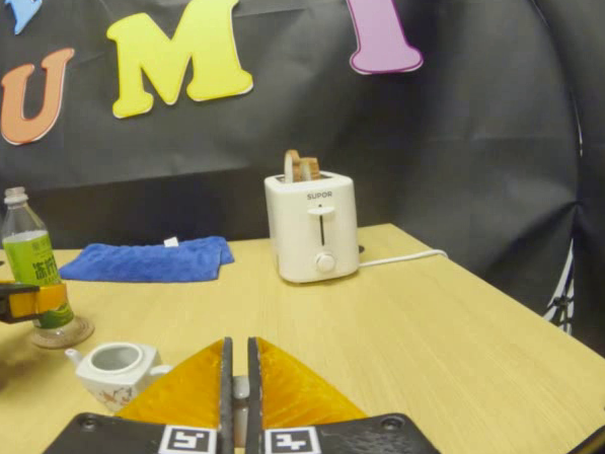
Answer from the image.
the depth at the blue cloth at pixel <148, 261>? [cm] It's about 58 centimetres away.
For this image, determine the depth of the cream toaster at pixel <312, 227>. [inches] Looks like 19 inches.
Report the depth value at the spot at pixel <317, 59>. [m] The spot at pixel <317, 59> sits about 0.62 metres away.
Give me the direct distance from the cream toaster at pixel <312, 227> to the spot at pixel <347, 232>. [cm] The distance is about 5 centimetres.
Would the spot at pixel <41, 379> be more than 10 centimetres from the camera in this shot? Yes
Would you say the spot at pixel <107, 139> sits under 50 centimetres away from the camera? No
